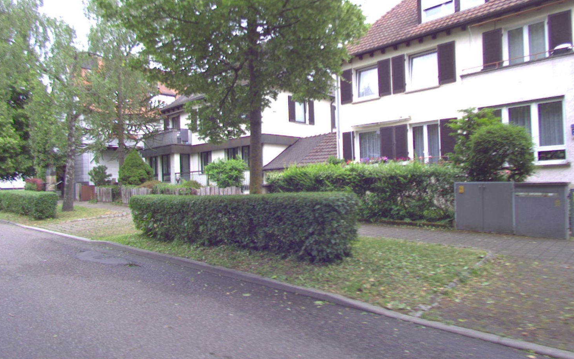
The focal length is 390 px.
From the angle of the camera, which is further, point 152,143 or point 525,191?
point 152,143

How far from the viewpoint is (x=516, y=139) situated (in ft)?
27.4

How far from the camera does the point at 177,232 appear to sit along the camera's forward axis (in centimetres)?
885

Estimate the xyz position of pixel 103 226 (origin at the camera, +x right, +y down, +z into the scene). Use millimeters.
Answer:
(-6230, 1549, 13447)

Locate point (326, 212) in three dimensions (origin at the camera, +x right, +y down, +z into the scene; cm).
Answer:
(57, 46, 569)

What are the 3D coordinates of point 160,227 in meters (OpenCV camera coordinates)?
(-2.85, 1.06, 8.87)

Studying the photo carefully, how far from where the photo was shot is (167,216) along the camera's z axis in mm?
9217

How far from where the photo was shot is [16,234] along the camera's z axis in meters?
12.6

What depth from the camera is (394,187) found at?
10.5m

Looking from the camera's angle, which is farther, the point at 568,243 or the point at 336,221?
the point at 568,243

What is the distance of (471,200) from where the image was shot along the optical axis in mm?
8893

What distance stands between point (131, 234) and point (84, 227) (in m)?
3.99

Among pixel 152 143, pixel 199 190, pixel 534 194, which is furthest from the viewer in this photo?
pixel 152 143

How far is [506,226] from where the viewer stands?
839cm

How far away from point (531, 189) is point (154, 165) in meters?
25.3

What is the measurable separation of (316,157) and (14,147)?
62.0 ft

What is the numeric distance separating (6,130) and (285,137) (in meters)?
17.3

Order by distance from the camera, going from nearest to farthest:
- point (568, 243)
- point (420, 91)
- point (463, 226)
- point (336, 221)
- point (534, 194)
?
point (336, 221)
point (568, 243)
point (534, 194)
point (463, 226)
point (420, 91)

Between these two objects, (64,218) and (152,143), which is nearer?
(64,218)

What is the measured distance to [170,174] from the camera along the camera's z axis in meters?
26.0

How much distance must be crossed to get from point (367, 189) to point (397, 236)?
121 inches

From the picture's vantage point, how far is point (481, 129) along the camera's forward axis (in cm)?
907

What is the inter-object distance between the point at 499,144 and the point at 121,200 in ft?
66.0
